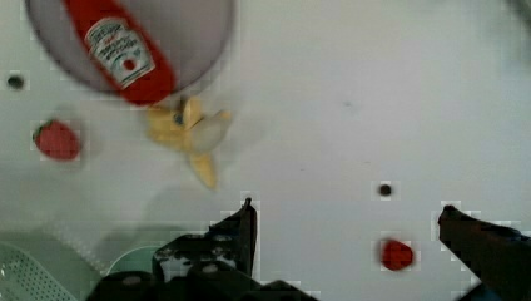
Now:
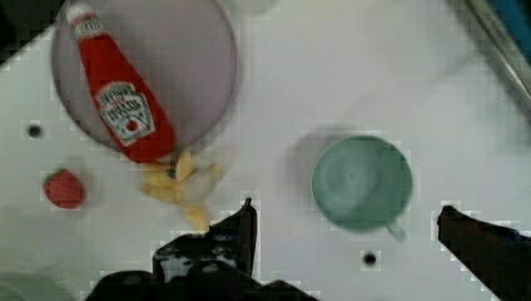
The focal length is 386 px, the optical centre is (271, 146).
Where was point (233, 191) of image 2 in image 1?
hidden
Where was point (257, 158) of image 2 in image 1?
hidden
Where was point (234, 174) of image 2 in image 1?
hidden
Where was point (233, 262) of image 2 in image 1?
on the gripper
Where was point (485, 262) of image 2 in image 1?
on the gripper
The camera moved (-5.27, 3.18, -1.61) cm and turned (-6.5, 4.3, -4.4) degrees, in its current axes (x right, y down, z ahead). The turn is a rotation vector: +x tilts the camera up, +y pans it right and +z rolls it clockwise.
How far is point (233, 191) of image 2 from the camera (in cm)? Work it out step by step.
Match in image 1: hidden, so can't triangulate
Estimated depth: about 52.7 cm
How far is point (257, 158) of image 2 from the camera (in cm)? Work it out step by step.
Match in image 1: hidden, so can't triangulate
Estimated depth: about 52.8 cm
